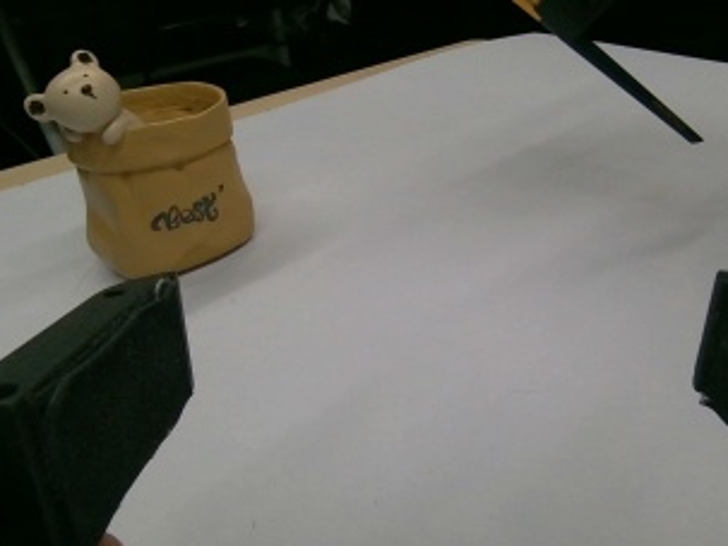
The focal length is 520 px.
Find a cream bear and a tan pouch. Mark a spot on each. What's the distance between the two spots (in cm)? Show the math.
Cream bear: pixel (78, 102), depth ≈ 20.7 cm
Tan pouch: pixel (166, 198), depth ≈ 24.4 cm
Difference across the image ≈ 3.7 cm
Depth difference = 24.4 − 20.7 = 3.7 cm
Total distance = √(difference across the image² + depth difference²) = √(3.7² + 3.7²) = 5.2 cm
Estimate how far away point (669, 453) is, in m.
0.18
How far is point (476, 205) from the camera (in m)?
0.32
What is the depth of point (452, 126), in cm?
42.2
